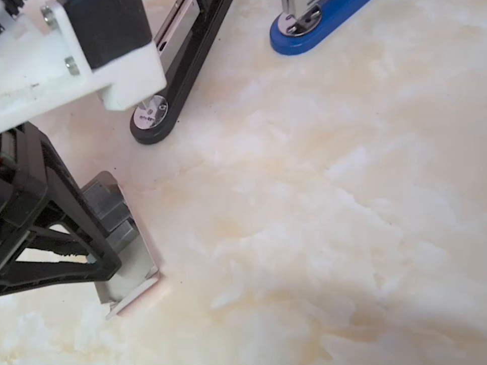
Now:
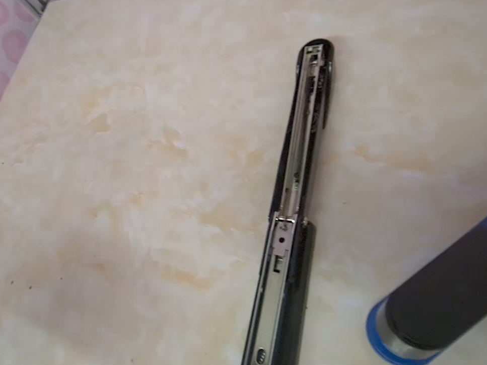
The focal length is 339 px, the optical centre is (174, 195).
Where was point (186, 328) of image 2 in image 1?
hidden
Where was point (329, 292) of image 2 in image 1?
[245, 23]
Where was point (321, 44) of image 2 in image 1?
out of view
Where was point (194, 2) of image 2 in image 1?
out of view
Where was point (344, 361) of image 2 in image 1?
[249, 64]
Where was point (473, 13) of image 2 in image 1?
out of view
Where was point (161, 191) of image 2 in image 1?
out of view
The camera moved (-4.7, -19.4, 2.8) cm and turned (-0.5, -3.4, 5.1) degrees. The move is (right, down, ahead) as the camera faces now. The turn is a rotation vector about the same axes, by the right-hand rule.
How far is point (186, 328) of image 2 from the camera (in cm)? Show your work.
Same point in image 1: hidden, so can't triangulate
Depth ≈ 27.1 cm
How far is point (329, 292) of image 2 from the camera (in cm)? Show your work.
Same point in image 1: (245, 23)
Lens distortion: small, but non-square pixels can throw off triangulation
Depth ≈ 23.0 cm
